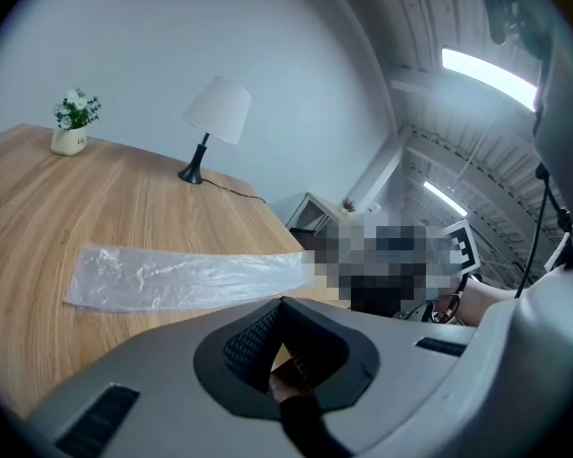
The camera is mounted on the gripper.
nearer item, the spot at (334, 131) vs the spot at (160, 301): The spot at (160, 301)
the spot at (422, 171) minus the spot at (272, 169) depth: 1.63 meters
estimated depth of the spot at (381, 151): 2.32 meters
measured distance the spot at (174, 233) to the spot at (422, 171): 4.96 meters
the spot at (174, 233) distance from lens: 0.29 meters
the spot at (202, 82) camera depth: 0.65 meters
